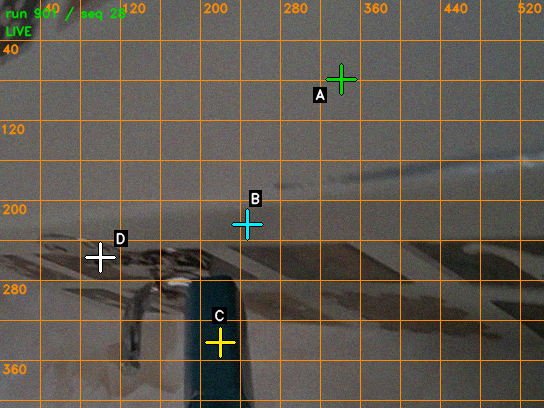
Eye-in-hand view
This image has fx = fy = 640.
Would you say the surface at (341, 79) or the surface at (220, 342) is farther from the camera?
the surface at (220, 342)
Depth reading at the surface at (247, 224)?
0.088 metres
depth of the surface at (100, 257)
0.129 metres
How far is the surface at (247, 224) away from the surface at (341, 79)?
0.024 metres
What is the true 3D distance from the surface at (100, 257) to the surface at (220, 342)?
0.044 metres
